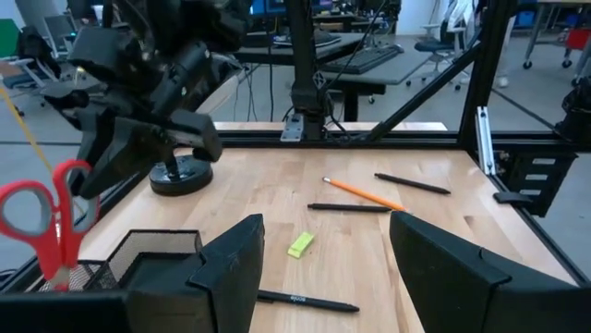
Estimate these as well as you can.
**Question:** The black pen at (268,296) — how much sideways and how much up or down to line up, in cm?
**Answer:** left by 4.8 and down by 22.2

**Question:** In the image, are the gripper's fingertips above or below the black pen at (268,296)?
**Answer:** above

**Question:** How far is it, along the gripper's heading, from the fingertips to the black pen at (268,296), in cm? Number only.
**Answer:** 20.1

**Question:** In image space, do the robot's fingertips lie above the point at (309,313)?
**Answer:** yes

